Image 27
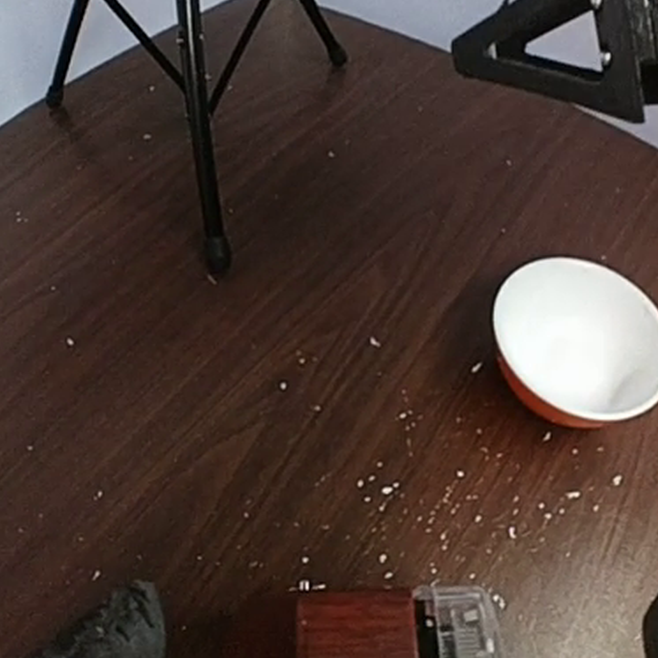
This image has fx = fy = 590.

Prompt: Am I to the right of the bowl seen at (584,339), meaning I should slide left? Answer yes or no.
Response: No

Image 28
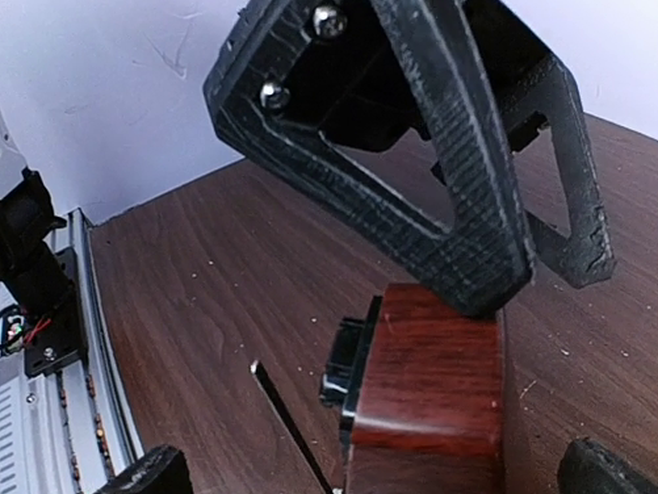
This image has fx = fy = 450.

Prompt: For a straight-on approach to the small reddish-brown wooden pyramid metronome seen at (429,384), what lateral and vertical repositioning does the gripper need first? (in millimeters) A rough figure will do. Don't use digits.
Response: Nine millimetres right, thirty-six millimetres up

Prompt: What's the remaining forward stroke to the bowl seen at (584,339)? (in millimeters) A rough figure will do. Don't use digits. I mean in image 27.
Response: Two hundred eighty-four millimetres

